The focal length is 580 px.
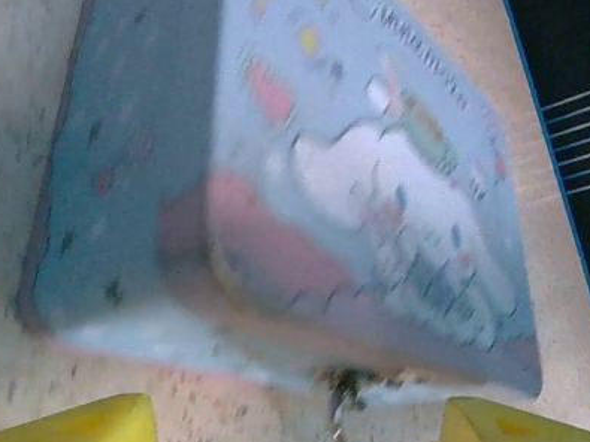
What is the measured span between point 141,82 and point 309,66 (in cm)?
4.2

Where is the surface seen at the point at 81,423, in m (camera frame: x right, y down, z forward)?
(-0.030, 0.028, 0.081)

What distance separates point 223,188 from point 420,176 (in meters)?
0.087

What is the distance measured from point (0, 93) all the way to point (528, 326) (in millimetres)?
196

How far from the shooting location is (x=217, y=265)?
0.105 metres

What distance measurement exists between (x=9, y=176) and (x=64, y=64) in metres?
0.045

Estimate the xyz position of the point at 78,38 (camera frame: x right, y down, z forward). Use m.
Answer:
(-0.070, -0.059, 0.185)

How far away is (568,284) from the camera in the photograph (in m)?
0.575

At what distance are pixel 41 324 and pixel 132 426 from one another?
0.080 m

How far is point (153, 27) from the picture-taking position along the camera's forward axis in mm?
147

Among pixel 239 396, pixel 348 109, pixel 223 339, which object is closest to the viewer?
pixel 223 339

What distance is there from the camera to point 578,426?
19.05 inches

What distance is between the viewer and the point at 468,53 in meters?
0.521

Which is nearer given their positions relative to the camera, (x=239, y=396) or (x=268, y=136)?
(x=268, y=136)

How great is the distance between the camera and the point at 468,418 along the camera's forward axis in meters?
0.081

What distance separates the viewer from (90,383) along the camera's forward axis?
159 mm

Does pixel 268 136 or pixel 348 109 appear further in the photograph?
pixel 348 109

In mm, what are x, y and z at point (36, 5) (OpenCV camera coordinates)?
(-80, -67, 178)

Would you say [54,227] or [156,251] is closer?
[156,251]

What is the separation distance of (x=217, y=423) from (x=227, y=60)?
12.1 cm

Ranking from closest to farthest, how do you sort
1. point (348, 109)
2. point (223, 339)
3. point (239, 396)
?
point (223, 339) → point (348, 109) → point (239, 396)

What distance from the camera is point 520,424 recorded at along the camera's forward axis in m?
0.080

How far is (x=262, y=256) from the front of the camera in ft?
0.376
